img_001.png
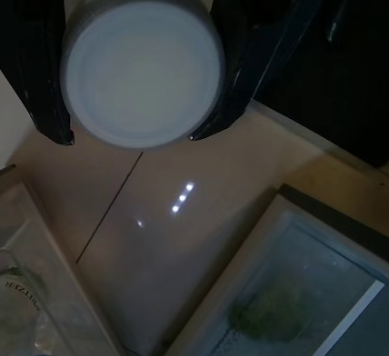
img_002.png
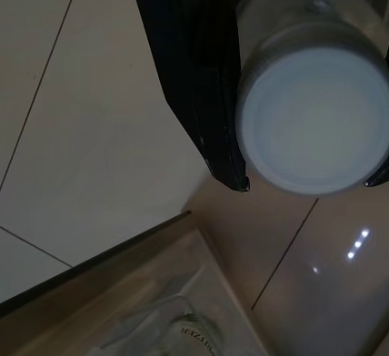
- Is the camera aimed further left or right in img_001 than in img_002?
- Right
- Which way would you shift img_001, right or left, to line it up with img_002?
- Right
